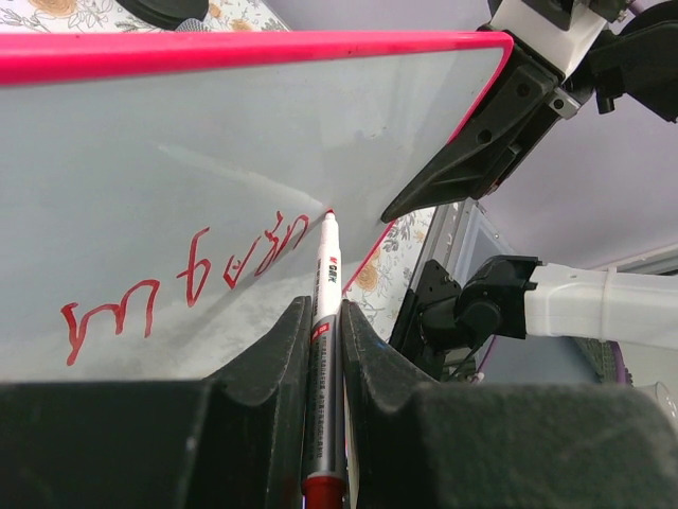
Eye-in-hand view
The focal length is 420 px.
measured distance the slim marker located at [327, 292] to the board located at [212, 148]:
6.3 cm
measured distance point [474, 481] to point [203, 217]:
10.7 cm
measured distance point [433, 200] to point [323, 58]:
20.4 cm
